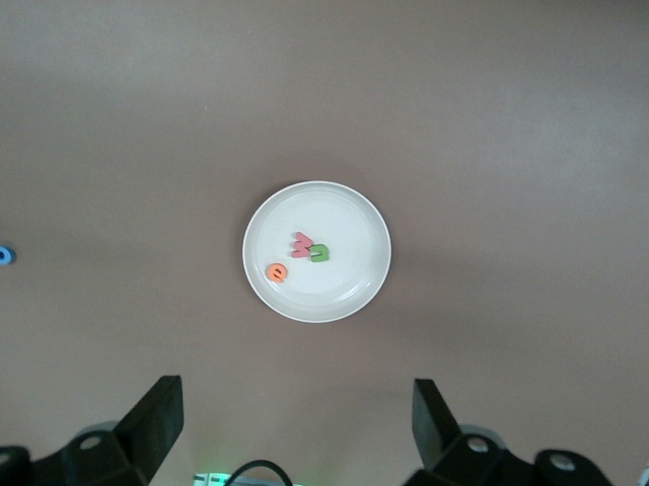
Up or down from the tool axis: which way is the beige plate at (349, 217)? up
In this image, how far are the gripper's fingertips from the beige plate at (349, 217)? 38.2 cm
